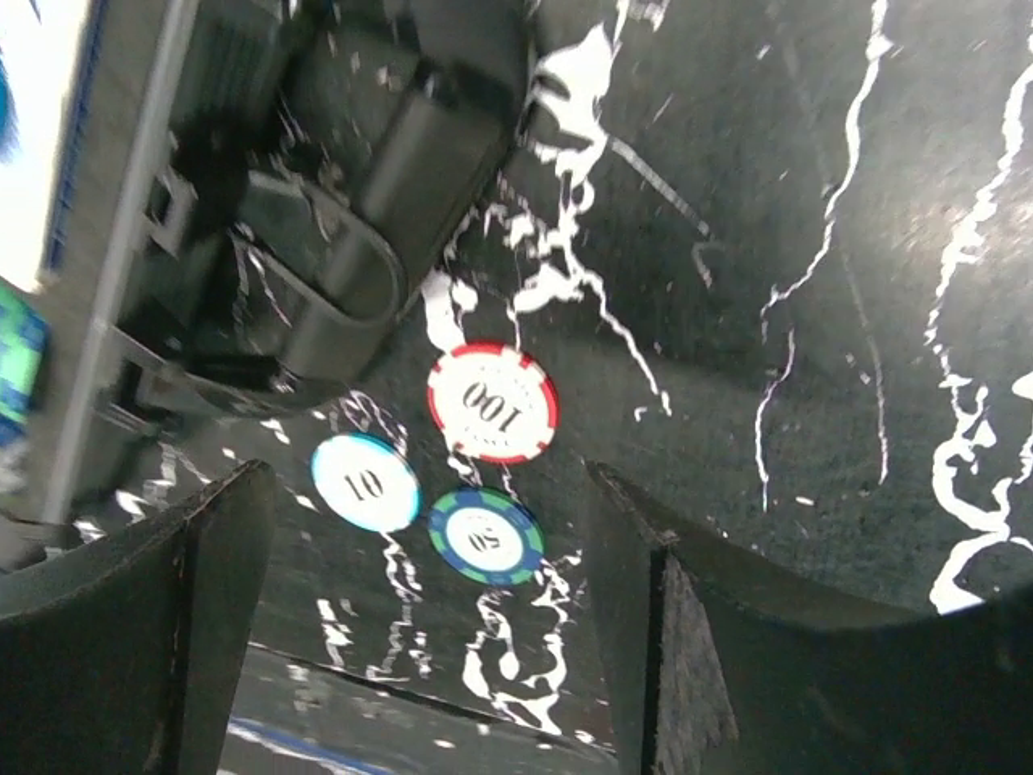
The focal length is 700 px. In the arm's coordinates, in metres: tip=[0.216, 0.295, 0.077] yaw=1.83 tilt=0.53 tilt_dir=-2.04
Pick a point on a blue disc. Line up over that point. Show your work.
Blue disc: at (485, 532)
Going straight down, the gripper lands at: (512, 360)
Offset right in the image ≈ -0.007 m
Offset up in the image ≈ -0.066 m
Image right, in the arm's axes = (cos(yaw), sin(yaw)) = (cos(1.83), sin(1.83)) = (-0.256, 0.967)
Image up, in the arm's axes = (-sin(yaw), cos(yaw)) = (-0.967, -0.256)
Move = offset right × image right + offset up × image up = -0.007 × (-0.256, 0.967) + (-0.066) × (-0.967, -0.256) = (0.066, 0.010) m
Target = tip + move = (0.216, 0.295) + (0.066, 0.010) = (0.282, 0.305) m
Distance to move = √(0.066² + 0.010²) = 0.067 m
Lined up before moving (within 0.02 m)? 0.067 ≥ 0.02, so no
